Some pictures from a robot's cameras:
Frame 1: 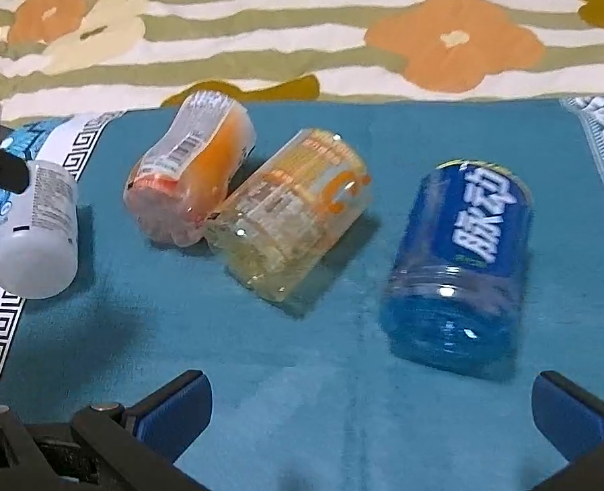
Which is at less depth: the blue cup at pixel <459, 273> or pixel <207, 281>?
The blue cup at pixel <459, 273>
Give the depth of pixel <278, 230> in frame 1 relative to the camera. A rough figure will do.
24 cm
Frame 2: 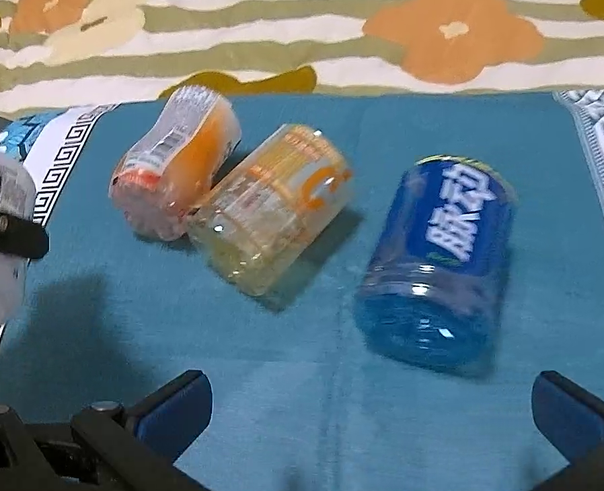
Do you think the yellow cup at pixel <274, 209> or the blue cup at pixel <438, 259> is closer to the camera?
The blue cup
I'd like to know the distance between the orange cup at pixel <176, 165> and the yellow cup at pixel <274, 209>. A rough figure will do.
7 cm
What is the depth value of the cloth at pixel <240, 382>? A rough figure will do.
25 cm
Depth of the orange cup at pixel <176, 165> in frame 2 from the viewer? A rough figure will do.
28 cm
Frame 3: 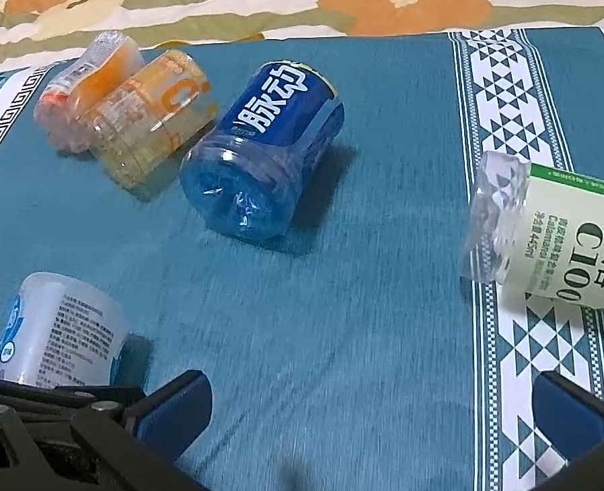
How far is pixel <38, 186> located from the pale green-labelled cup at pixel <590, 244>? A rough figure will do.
36 cm
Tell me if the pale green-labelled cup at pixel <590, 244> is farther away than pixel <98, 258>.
No
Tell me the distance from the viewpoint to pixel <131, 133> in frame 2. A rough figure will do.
39 cm
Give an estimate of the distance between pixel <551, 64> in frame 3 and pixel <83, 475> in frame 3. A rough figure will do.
40 cm
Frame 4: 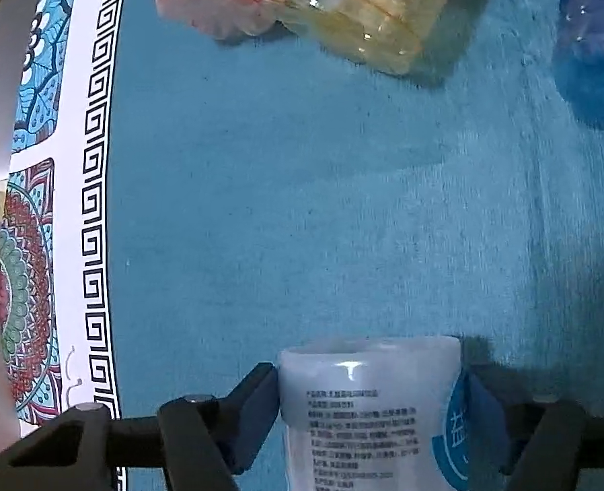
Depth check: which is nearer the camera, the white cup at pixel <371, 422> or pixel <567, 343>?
The white cup at pixel <371, 422>
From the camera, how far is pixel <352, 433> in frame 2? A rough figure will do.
23 cm
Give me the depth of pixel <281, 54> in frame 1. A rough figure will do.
76 cm
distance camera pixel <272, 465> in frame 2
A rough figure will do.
22 cm
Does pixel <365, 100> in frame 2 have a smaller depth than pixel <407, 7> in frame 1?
Yes
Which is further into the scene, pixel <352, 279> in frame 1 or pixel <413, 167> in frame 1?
Pixel <413, 167> in frame 1
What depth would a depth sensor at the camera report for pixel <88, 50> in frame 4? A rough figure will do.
30 cm
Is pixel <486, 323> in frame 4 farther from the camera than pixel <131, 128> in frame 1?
No
